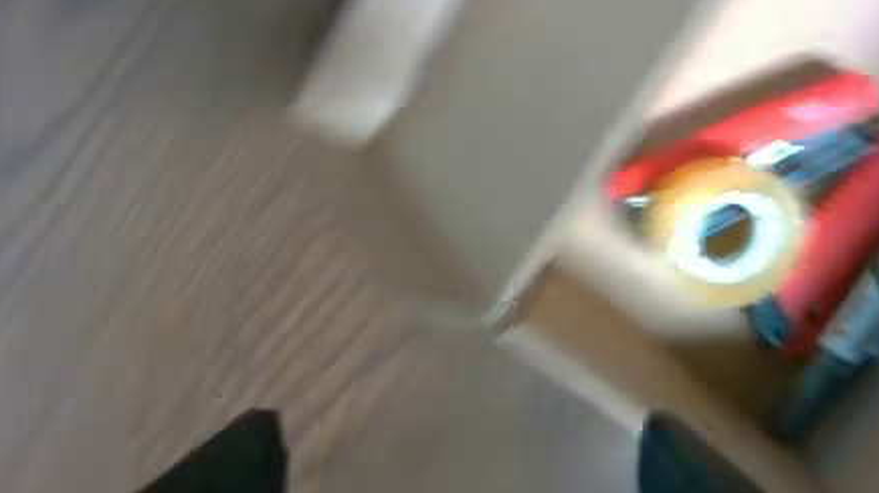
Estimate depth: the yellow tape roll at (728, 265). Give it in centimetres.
26.4 cm
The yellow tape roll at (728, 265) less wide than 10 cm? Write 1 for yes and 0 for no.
1
